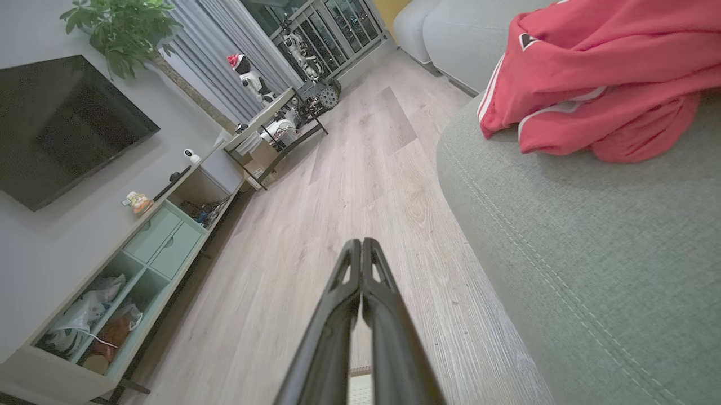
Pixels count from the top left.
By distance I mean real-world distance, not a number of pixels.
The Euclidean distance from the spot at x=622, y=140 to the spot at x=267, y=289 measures 124 cm.
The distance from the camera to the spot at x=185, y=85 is 260 cm.
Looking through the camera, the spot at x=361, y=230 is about 107 cm away.
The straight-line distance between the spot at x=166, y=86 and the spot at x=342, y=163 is 227 cm.
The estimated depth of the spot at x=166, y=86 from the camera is 275 cm.
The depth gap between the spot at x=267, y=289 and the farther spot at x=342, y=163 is 52 cm.
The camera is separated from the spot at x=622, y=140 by 21 cm.
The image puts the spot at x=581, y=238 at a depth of 21 cm.
